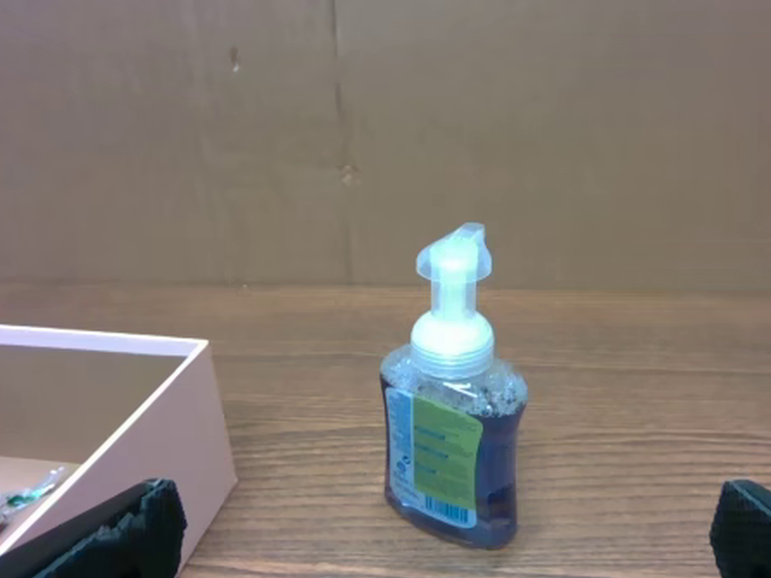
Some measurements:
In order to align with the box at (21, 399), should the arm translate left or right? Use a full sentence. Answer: The box at (21, 399) is positioned to the gripper's left.
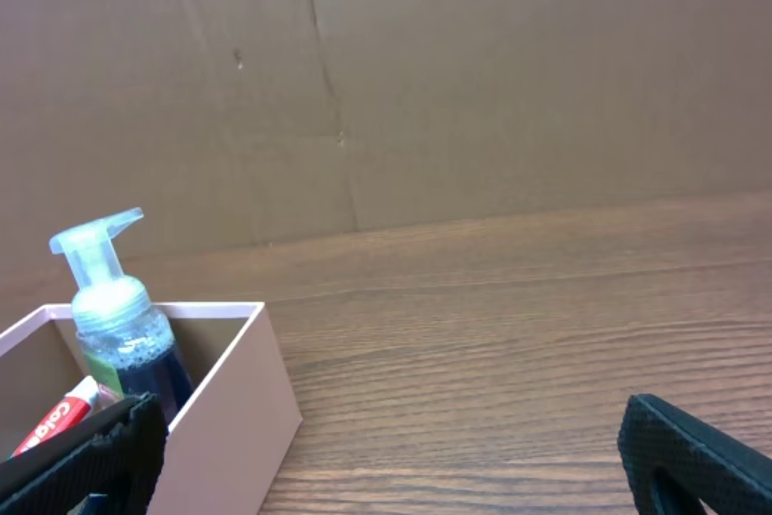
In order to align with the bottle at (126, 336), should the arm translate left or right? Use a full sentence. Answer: The bottle at (126, 336) is positioned to the gripper's left.
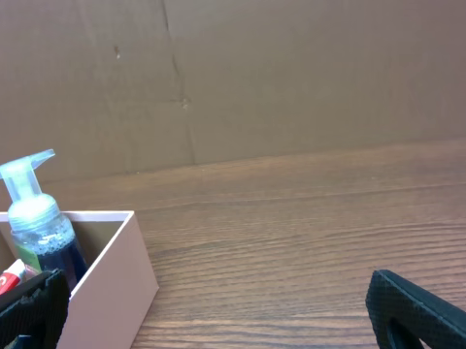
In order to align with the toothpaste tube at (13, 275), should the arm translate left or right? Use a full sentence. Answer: The toothpaste tube at (13, 275) is positioned to the gripper's left.
